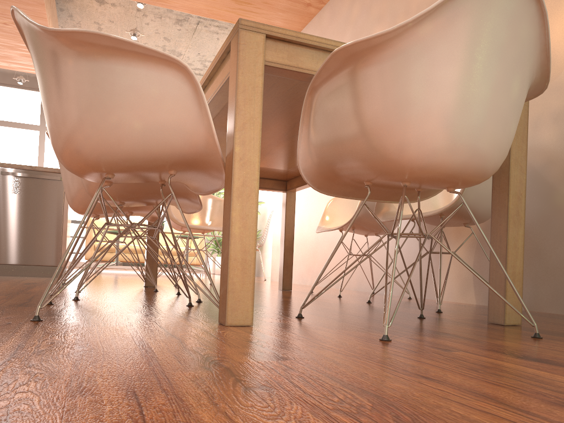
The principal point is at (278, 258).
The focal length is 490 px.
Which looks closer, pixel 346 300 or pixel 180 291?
pixel 346 300

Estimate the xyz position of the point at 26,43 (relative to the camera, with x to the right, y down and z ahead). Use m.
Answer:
(-0.79, -0.67, 1.52)

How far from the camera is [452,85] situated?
1.18 metres

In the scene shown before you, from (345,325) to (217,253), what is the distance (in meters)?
7.60

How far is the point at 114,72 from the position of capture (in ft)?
4.13

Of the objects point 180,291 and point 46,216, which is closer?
point 180,291

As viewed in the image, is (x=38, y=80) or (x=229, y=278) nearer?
(x=229, y=278)

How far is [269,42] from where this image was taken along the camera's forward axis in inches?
52.2

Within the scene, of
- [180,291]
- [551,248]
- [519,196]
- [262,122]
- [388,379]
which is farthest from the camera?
[180,291]

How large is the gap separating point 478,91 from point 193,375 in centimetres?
98

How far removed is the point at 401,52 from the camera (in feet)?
3.86

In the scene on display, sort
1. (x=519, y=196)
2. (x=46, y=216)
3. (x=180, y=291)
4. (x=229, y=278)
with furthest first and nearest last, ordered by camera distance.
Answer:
1. (x=46, y=216)
2. (x=180, y=291)
3. (x=519, y=196)
4. (x=229, y=278)

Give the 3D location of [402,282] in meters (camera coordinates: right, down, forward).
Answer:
(0.88, 0.17, 3.42)

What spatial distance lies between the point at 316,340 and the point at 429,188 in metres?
0.62

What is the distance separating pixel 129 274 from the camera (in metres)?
6.02

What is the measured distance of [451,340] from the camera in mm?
1179

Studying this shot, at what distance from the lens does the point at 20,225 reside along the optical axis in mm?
3894

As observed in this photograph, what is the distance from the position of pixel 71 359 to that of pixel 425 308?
1.80 metres

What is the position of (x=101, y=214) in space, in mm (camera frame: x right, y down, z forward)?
(-985, -246, 2709)

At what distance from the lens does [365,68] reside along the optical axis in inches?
48.6

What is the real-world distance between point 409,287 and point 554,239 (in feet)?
3.76

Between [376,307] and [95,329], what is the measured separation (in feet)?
4.63

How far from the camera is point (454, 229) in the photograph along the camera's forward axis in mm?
2960
